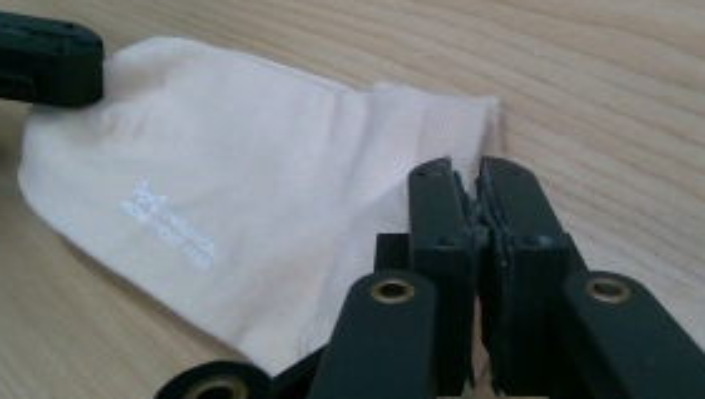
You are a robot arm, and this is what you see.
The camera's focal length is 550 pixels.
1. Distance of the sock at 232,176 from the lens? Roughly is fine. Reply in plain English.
18 centimetres, roughly.
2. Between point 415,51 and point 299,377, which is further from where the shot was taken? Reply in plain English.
Farther: point 415,51
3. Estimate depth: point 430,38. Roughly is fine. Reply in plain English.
It's 19 centimetres away.
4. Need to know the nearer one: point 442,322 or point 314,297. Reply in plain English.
Point 442,322, by the look of it.
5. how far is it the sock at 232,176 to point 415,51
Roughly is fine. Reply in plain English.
Best guess: 7 centimetres.
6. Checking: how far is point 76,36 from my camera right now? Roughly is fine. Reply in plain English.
Depth: 21 centimetres.
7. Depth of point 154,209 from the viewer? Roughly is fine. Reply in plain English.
18 centimetres.
